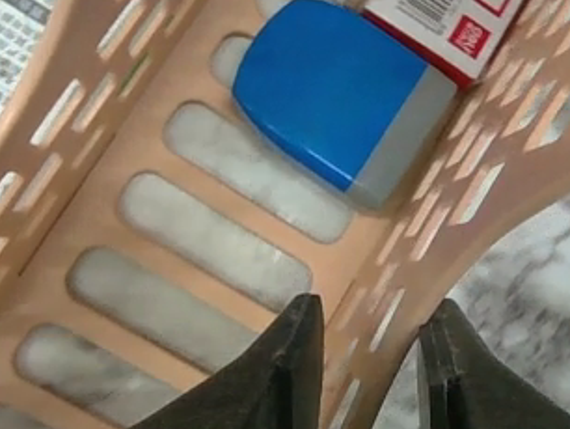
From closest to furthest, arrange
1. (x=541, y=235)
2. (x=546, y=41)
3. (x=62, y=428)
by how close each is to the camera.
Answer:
(x=546, y=41)
(x=62, y=428)
(x=541, y=235)

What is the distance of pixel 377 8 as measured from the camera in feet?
0.69

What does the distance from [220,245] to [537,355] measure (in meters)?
0.10

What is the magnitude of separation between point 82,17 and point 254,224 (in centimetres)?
8.4

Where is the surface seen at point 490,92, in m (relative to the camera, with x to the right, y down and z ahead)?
(0.057, -0.034, 0.197)

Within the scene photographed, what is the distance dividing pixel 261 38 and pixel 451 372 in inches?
5.32

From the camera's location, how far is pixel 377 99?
0.21m

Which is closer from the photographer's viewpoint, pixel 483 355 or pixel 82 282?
pixel 483 355

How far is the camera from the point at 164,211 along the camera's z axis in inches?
8.38

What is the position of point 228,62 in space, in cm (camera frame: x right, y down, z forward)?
(-1.6, -4.4, 21.8)

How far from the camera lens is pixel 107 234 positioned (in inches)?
8.28

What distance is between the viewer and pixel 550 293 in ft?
0.74

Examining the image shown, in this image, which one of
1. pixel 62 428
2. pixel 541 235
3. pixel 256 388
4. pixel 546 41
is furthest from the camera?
pixel 541 235

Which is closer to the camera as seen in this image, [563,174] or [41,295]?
[563,174]

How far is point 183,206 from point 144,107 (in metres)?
0.03

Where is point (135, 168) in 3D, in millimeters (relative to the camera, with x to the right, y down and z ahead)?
(-41, -13, 212)

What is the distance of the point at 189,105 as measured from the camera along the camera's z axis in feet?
0.71

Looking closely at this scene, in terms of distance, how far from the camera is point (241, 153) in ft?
0.71

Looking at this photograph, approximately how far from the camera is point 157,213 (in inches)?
8.37

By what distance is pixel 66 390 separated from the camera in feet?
0.68

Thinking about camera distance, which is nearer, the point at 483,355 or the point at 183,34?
the point at 483,355

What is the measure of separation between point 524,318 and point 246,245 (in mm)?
90

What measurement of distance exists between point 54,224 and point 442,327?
0.416 feet
